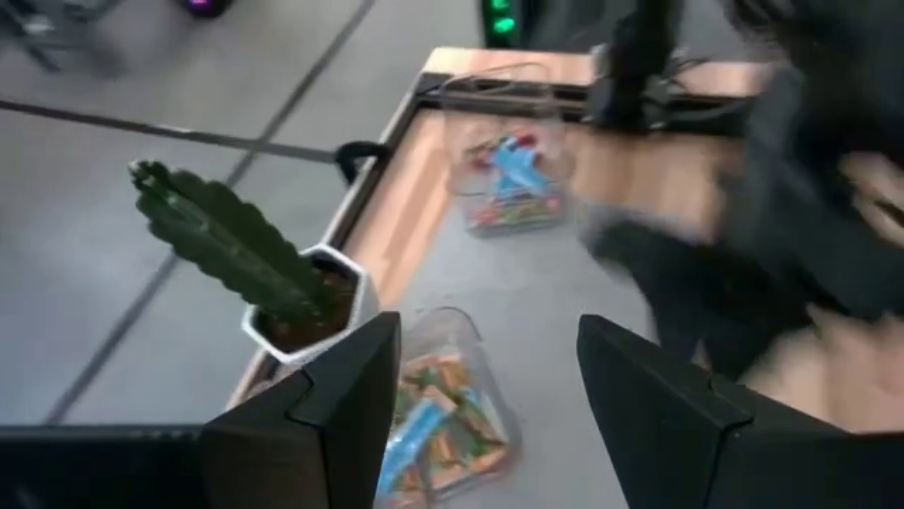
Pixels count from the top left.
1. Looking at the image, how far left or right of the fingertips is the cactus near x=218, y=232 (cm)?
left: 19 centimetres
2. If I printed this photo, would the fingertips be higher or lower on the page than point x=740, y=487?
higher
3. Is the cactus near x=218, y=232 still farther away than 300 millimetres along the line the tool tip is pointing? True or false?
false
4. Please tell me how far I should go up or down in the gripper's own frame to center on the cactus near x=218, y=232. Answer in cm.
down: 4 centimetres
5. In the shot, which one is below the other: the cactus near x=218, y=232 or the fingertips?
the fingertips
